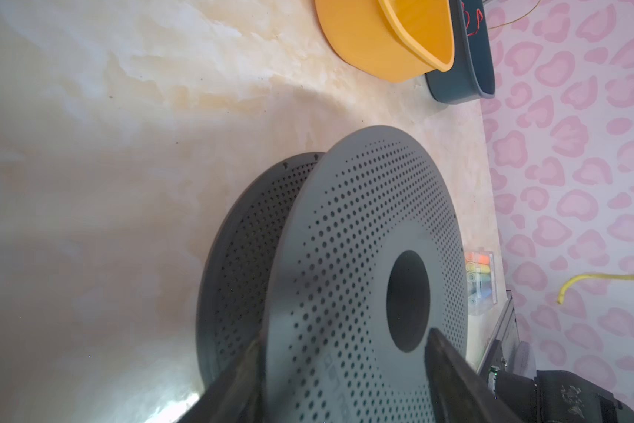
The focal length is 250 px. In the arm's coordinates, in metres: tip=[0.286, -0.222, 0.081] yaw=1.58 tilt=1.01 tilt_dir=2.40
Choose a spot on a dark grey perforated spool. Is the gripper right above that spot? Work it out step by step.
Dark grey perforated spool: at (238, 267)
Going straight down, the gripper lands at: (329, 340)
Offset right in the picture ≈ -0.009 m
Offset up in the picture ≈ 0.024 m
Picture right, in the arm's axes = (cos(yaw), sin(yaw)) = (cos(1.58), sin(1.58)) = (-0.009, 1.000)
Picture up, in the arm's axes = (-sin(yaw), cos(yaw)) = (-1.000, -0.009)
Move = offset right × picture right + offset up × picture up = -0.009 × (-0.009, 1.000) + 0.024 × (-1.000, -0.009) = (-0.024, -0.009) m
New position = tip + move = (0.286, -0.222) + (-0.024, -0.009) = (0.262, -0.231) m
Distance to move = √((-0.024)² + (-0.009)²) = 0.026 m
Lined up (within 0.02 m)? 0.026 ≥ 0.02, so no
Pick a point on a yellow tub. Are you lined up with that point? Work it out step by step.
Yellow tub: at (384, 19)
Going straight down, the gripper lands at: (329, 340)
Offset right in the picture ≈ 0.054 m
Offset up in the picture ≈ 0.184 m
Picture right, in the arm's axes = (cos(yaw), sin(yaw)) = (cos(1.58), sin(1.58)) = (-0.009, 1.000)
Picture up, in the arm's axes = (-sin(yaw), cos(yaw)) = (-1.000, -0.009)
Move = offset right × picture right + offset up × picture up = 0.054 × (-0.009, 1.000) + 0.184 × (-1.000, -0.009) = (-0.184, 0.052) m
New position = tip + move = (0.286, -0.222) + (-0.184, 0.052) = (0.102, -0.170) m
Distance to move = √((-0.184)² + 0.052²) = 0.191 m
Lined up (within 0.02 m)? 0.191 ≥ 0.02, so no
